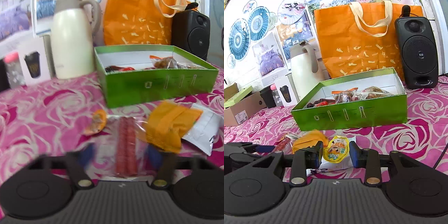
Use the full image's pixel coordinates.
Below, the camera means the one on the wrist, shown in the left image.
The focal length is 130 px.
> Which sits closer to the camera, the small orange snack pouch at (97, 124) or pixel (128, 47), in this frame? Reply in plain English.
The small orange snack pouch at (97, 124), by the look of it.
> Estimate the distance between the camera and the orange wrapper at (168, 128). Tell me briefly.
Depth: 14.2 centimetres.
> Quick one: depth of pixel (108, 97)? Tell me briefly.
Its depth is about 21.0 centimetres.
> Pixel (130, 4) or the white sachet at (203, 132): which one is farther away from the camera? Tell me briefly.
Pixel (130, 4) is further away.
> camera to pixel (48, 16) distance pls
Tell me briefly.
Around 31.3 centimetres.
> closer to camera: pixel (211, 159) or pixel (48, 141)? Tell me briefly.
Pixel (211, 159) is closest.
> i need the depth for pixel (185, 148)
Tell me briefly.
That's 14.1 centimetres.
